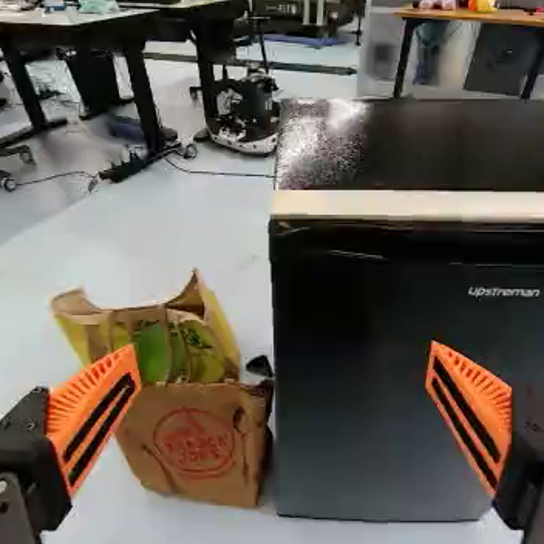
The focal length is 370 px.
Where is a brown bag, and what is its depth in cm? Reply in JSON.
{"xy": [193, 436], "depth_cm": 78.1}
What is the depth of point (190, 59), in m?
4.44
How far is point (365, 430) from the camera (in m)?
0.56
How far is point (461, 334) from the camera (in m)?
0.41
